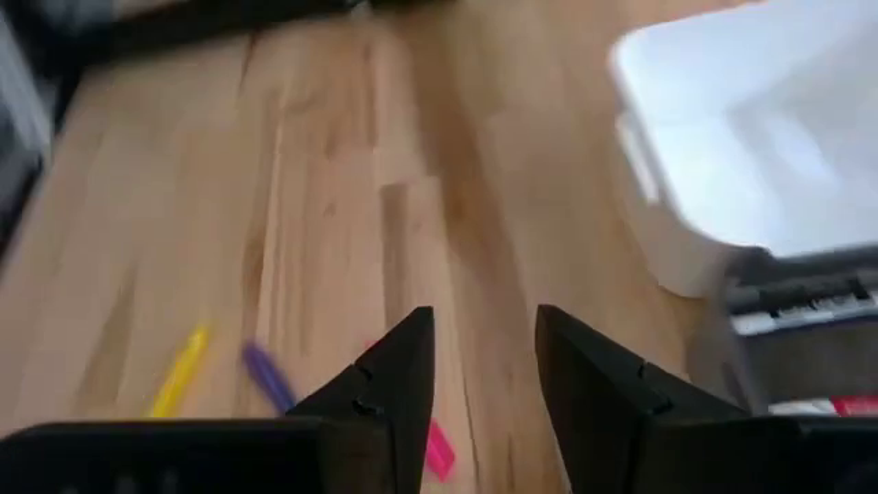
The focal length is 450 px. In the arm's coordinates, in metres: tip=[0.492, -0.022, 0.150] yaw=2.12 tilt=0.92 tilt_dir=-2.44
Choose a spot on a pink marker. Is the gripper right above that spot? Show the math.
Pink marker: pixel (438, 449)
Where the gripper would land: (521, 429)
Error right in the picture ≈ -0.045 m
Error up in the picture ≈ -0.010 m
Picture right, in the arm's axes = (cos(yaw), sin(yaw)) = (cos(2.12), sin(2.12)) = (-0.522, 0.853)
Picture up, in the arm's axes = (-sin(yaw), cos(yaw)) = (-0.853, -0.522)
Move = error right * picture right + error up * picture up = -0.045 * (-0.522, 0.853) + (-0.010) * (-0.853, -0.522) = (0.032, -0.033) m
Target = tip + move = (0.492, -0.022) + (0.032, -0.033) = (0.524, -0.055) m
Length of the move = sqrt(0.032^2 + (-0.033)^2) = 0.046 m
Lined up (within 0.02 m)? 0.046 >= 0.02, so no
